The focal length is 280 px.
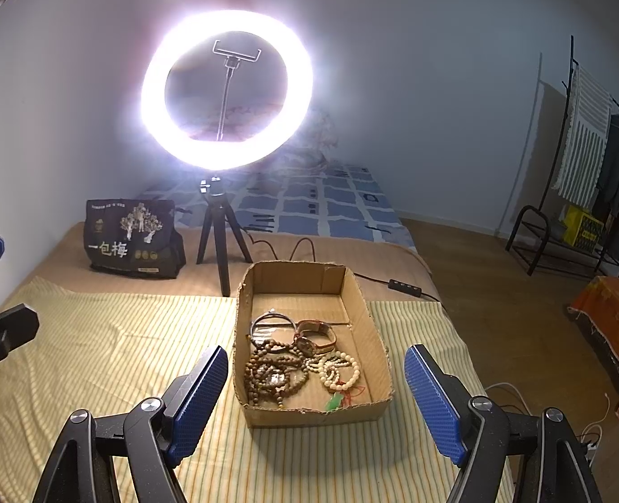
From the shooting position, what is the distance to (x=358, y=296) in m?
0.408

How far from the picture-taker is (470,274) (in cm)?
127.8

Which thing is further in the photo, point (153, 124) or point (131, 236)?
point (131, 236)

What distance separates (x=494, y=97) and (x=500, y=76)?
0.170 m

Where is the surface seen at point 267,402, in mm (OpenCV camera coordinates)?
(-51, 177, 291)

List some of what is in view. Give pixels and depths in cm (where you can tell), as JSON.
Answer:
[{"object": "open cardboard box", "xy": [369, 335], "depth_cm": 35.6}, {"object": "watch", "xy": [315, 337]}, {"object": "green pendant", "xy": [334, 401], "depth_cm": 29.6}, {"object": "yellow striped cloth", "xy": [111, 349], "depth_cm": 32.3}, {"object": "clothes rack", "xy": [567, 99]}, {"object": "cream bead bracelet", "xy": [342, 371]}]

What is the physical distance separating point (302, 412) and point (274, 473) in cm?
8.5

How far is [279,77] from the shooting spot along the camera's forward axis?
0.355 metres

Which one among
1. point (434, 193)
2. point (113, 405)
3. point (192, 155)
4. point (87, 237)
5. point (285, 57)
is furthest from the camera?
point (434, 193)

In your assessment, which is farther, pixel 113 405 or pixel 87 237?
pixel 87 237

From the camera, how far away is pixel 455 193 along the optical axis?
1.701 m

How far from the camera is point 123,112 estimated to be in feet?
2.406

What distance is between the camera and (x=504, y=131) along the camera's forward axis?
142.0 centimetres

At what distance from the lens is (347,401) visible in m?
0.300

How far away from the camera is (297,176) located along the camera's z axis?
121.5cm

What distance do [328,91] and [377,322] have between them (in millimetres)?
1460

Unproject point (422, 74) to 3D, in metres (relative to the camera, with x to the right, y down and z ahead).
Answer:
(0.665, -1.086, 1.327)

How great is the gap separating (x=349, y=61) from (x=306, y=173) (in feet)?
2.668
